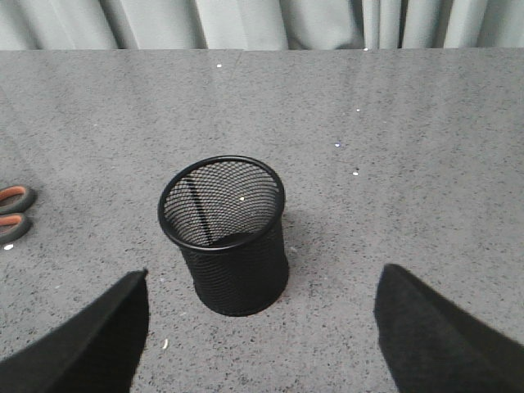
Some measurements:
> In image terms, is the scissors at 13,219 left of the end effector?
Yes.
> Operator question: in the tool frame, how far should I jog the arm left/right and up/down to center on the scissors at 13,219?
Left: 24.8 centimetres; down: 10.0 centimetres.
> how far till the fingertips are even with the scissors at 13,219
27.3 centimetres.
